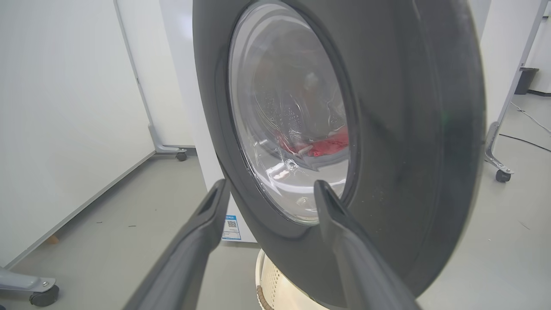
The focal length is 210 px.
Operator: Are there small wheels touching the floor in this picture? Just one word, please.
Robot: Yes
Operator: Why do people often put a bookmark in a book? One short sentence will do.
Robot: It helps them find the page where they stopped reading.
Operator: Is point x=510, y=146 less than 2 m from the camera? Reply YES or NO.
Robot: YES.
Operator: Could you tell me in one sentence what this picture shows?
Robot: Two dark gripper fingers reach toward the open, dark-rimmed round door of what looks like a front-loading washing machine, with white panels on wheeled stands around it.
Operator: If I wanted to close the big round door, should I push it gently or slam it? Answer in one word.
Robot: Gently
